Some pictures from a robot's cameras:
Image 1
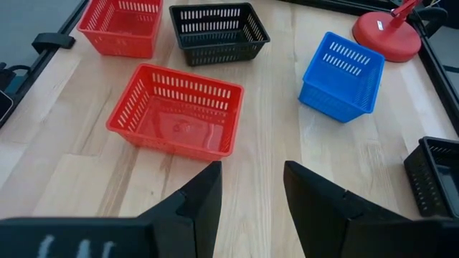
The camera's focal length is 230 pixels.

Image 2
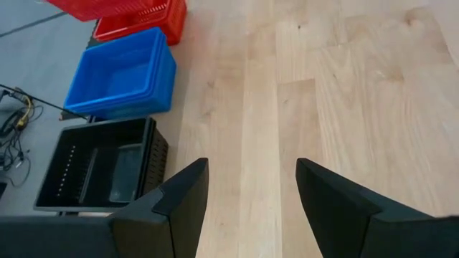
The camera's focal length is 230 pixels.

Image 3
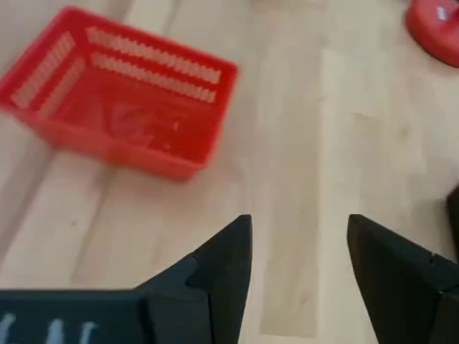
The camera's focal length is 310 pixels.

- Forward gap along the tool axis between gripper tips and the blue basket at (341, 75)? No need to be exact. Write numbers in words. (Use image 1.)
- thirty-seven centimetres
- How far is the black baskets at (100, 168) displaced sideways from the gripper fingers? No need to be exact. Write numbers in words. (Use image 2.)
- twenty-one centimetres left
